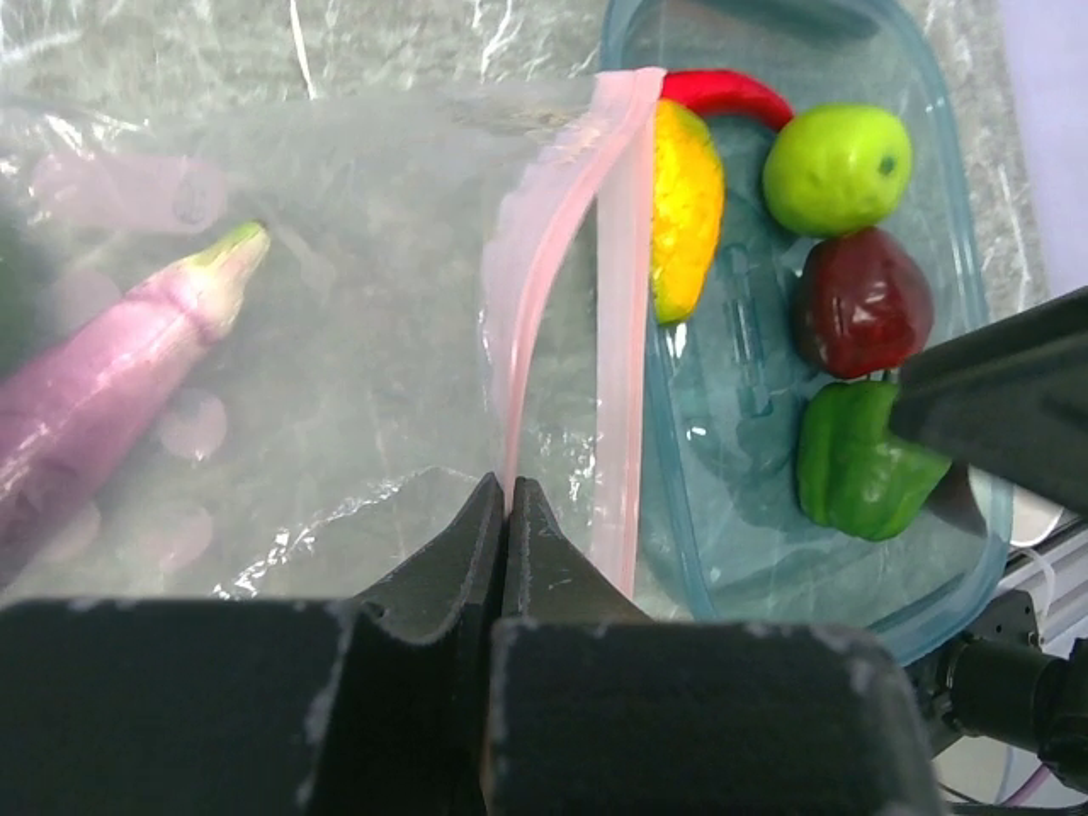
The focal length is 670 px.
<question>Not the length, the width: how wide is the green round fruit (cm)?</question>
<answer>About 8.1 centimetres.</answer>
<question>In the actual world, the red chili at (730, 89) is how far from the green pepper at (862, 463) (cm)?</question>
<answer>It's about 22.5 centimetres.</answer>
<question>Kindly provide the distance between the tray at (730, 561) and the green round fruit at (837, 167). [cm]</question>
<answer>They're about 22.9 centimetres apart.</answer>
